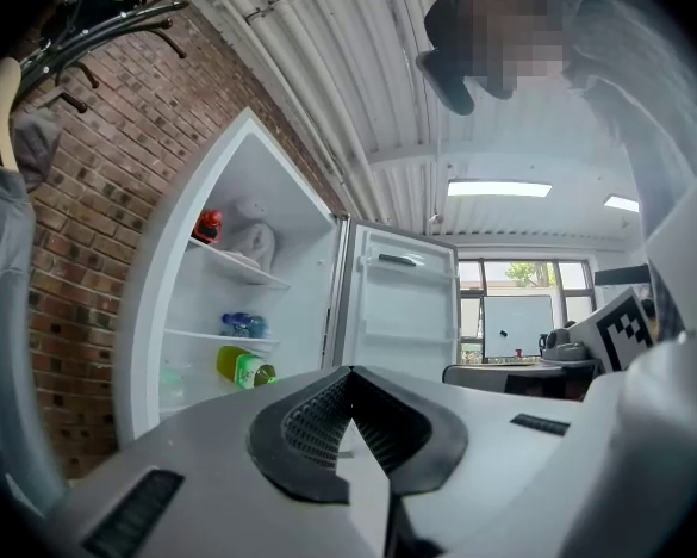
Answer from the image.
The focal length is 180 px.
Input: Need the farther of the point at (416,148) and the point at (334,394) from the camera.
Output: The point at (416,148).
Input: Is the point at (329,351) further away from the camera than the point at (290,118)? (Y/N)
Output: N.
Input: Depth reading at the point at (324,416)? Roughly is fine.
Output: 8 cm.
Input: How far from the point at (290,118) is the point at (318,404)? Roughly is fine.
Output: 164 cm.
Input: what is distance of the point at (318,389) to the camera
Roughly is fine.
Output: 8 cm.
Input: Along the viewing direction, how far away is the point at (318,404)? Roughly is fine.
Output: 7 cm.
Input: In three-dimensional space, how far apart are the point at (329,351) and the point at (334,394)? Roughly is fine.
Output: 48 cm.
